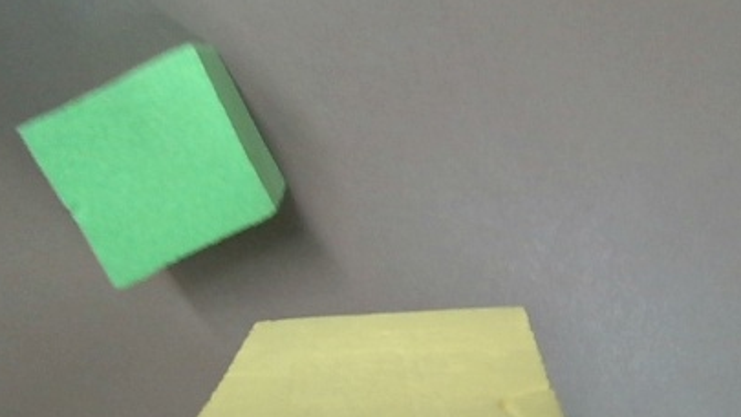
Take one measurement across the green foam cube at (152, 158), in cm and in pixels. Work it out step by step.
Actual span ≈ 5.9 cm
Edge pixels: (114, 81), (198, 250)
Span in the image = sqrt((198 - 114)^2 + (250 - 81)^2) = 189 px
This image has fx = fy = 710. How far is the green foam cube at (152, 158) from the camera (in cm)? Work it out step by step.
Depth = focal length * actual span / span in the image = 710 * 5.9 / 189 = 22.2 cm
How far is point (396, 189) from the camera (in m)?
0.30
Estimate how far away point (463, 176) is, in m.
0.30
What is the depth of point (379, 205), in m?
0.30
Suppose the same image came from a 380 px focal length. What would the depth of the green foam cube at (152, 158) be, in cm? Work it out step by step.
Depth = focal length * actual span / span in the image = 380 * 5.9 / 189 = 11.9 cm
